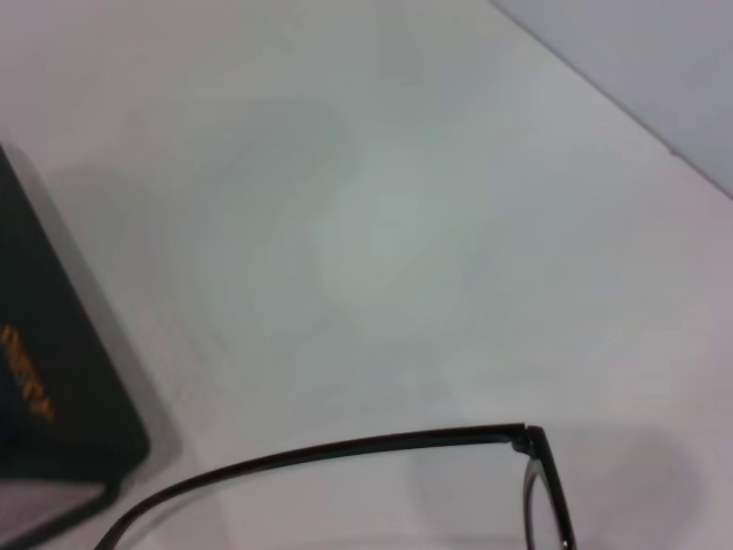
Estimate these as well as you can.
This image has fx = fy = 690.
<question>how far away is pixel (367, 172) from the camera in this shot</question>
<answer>311 mm</answer>
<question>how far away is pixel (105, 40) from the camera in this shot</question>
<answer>342 mm</answer>
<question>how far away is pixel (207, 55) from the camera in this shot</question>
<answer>339 mm</answer>
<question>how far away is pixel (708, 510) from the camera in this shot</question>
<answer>247 mm</answer>
